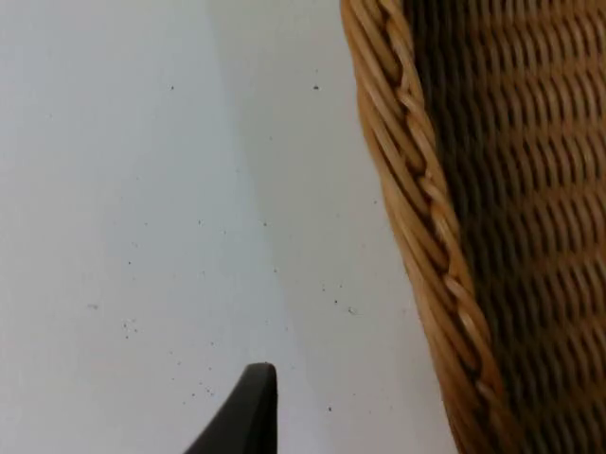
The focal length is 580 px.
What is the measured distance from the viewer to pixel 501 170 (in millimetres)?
215

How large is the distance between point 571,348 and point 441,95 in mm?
103

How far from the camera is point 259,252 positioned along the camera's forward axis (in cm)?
20.0

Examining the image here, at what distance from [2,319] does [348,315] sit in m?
0.112

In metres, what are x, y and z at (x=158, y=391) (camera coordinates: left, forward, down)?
(0.048, 0.190, 0.050)

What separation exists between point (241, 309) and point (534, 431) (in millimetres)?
111

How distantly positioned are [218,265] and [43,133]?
0.072 meters

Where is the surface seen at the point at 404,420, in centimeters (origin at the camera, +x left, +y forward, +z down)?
(-3.4, 20.0, 6.3)

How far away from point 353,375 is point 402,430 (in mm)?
25

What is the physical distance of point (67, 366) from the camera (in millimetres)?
187

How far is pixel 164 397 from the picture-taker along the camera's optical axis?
19.0 cm

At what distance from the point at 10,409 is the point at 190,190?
0.291 ft

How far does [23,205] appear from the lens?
0.190 m

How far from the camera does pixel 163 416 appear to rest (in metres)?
0.189

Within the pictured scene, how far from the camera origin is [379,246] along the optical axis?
0.207m

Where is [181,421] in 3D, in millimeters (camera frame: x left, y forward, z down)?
(41, 190, 60)

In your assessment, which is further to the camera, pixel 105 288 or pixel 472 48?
pixel 472 48

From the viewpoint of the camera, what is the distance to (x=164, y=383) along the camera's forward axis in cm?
19.0

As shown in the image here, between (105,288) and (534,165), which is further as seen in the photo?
(534,165)

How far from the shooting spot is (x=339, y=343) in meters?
0.200
